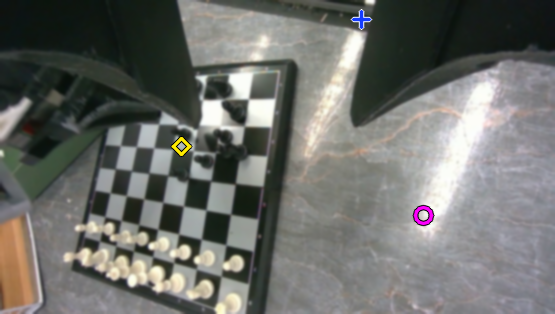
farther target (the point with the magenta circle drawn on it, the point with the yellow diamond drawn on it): The point with the yellow diamond drawn on it.
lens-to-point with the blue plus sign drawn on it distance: 12.0 inches.
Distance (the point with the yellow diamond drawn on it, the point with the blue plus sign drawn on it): 9.9 inches.
